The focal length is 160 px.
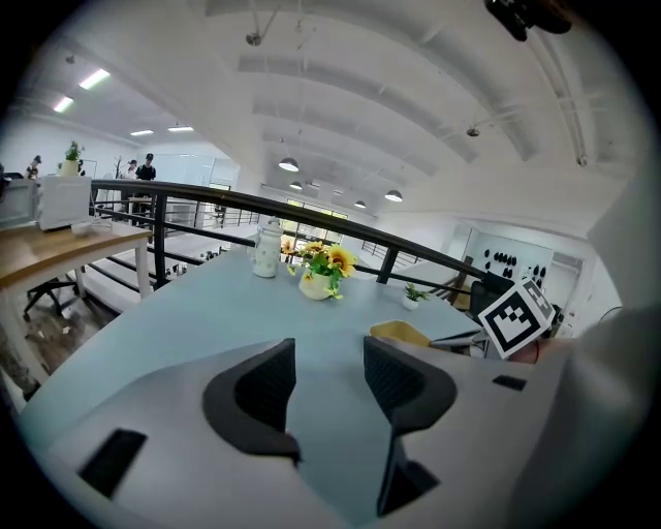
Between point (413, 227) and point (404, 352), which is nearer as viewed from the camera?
point (404, 352)

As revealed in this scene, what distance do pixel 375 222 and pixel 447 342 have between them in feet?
21.383

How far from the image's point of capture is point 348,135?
3.338 metres

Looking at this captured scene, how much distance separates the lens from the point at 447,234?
363.0cm

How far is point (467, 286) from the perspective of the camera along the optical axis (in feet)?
10.085

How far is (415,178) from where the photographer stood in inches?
163.38

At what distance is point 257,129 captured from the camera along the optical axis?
131.30 inches

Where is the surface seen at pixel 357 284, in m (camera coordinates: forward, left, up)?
(0.693, -0.123, -0.096)

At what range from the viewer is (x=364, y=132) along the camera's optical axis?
3.116m

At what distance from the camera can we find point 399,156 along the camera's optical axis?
139.90 inches

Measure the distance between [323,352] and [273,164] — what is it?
21.839ft

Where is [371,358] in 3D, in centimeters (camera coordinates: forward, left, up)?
(10.1, -2.9, -6.8)

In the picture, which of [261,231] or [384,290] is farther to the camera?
[384,290]

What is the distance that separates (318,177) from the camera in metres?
5.522

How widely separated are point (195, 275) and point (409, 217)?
5.714 m

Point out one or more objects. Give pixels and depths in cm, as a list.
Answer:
- container (402, 334): 30.3 cm

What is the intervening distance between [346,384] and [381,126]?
14.218 ft

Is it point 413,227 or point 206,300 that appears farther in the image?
point 413,227
